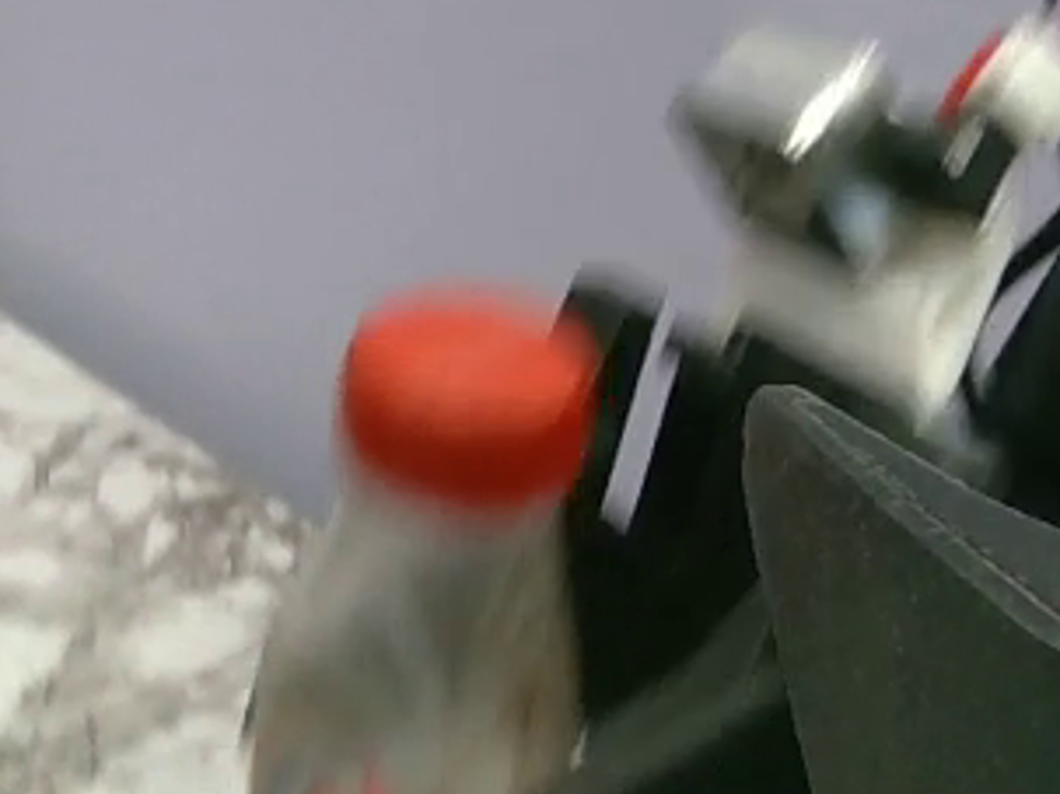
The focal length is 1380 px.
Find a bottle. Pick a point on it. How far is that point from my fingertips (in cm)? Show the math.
Where the fingertips would meet: at (334, 418), depth ≈ 14.9 cm
Bottle: at (421, 662), depth ≈ 22.0 cm
Forward = object depth − fingertip depth = 22.0 − 14.9 = 7.1 cm
Right of the fingertips ≈ 1.1 cm
Down from the fingertips ≈ 4.8 cm
Total distance = √(forward² + right² + down²) = √(7.1² + 1.1² + 4.8²) = 8.6 cm
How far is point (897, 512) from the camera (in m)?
0.11
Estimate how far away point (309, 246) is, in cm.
87.1
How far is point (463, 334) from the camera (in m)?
0.22
